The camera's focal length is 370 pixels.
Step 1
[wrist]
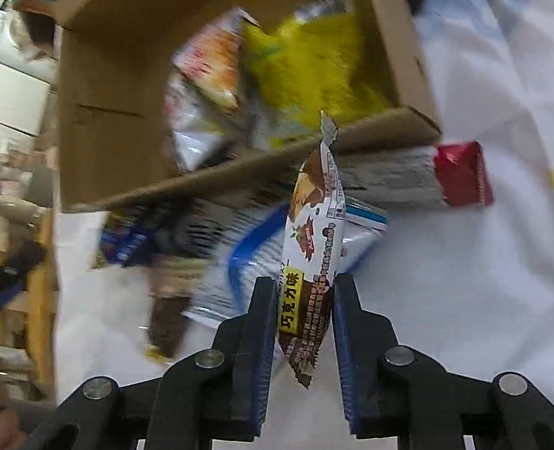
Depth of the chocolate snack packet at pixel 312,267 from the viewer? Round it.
It's about 11 centimeters away.

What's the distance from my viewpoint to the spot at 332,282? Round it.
11 centimeters from the camera.

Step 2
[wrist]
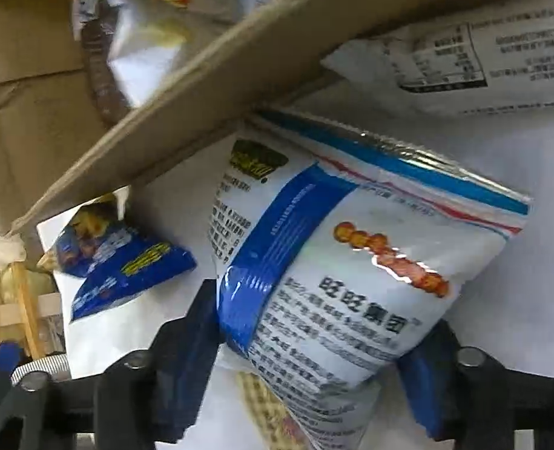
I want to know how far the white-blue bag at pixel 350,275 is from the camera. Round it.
I'd estimate 8 centimeters.

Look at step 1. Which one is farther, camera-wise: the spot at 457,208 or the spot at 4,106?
The spot at 4,106 is further away.

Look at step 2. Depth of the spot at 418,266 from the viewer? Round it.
It's 8 centimeters away.

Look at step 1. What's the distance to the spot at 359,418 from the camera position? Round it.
About 7 centimeters.

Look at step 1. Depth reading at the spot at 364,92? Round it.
I'd say 22 centimeters.

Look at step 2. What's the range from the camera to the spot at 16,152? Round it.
Looks like 19 centimeters.

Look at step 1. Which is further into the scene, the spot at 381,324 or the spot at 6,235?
The farther one is the spot at 6,235.

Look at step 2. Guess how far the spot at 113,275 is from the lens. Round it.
I'd say 18 centimeters.

